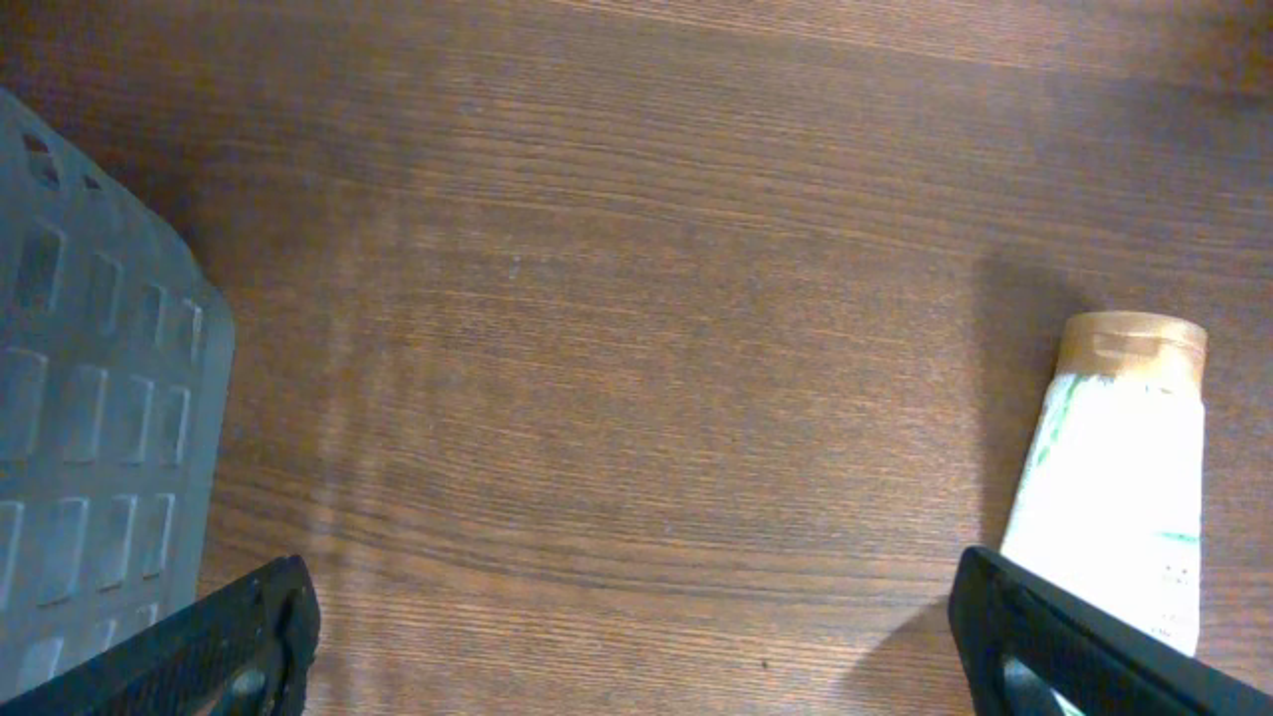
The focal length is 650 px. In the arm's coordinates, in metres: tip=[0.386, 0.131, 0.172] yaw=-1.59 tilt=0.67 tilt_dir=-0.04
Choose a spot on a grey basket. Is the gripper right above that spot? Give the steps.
Grey basket: pixel (116, 327)
Where the gripper would land: (628, 529)
Offset right in the image ≈ -0.161 m
Offset up in the image ≈ 0.064 m
Image right, in the arm's axes = (cos(yaw), sin(yaw)) = (cos(-1.59), sin(-1.59)) = (-0.019, -1.000)
Image up, in the arm's axes = (-sin(yaw), cos(yaw)) = (1.000, -0.019)
Move = offset right × image right + offset up × image up = -0.161 × (-0.019, -1.000) + 0.064 × (1.000, -0.019) = (0.067, 0.160) m
Goal = tip + move = (0.386, 0.131) + (0.067, 0.160) = (0.453, 0.291) m
Length of the move = √(0.067² + 0.160²) = 0.173 m
Lined up (within 0.02 m)? 0.173 ≥ 0.02, so no
